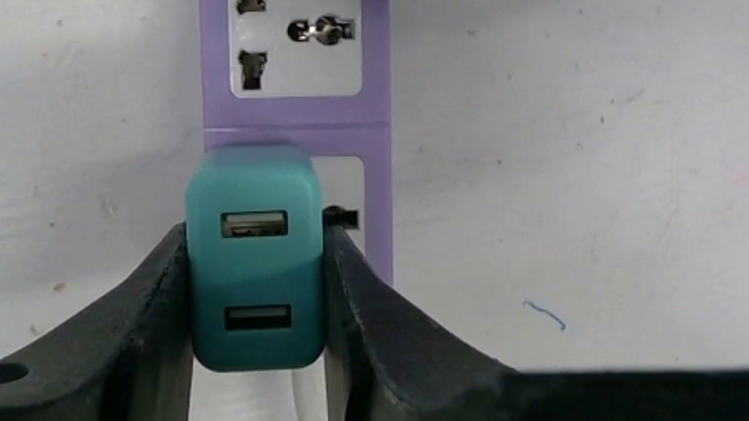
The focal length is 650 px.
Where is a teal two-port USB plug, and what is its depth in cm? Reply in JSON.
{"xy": [253, 207], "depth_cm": 12.1}
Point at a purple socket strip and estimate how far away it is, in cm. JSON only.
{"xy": [293, 40], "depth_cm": 16.3}
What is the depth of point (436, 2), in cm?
21.9
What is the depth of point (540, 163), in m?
0.24
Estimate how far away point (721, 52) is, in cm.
25.6
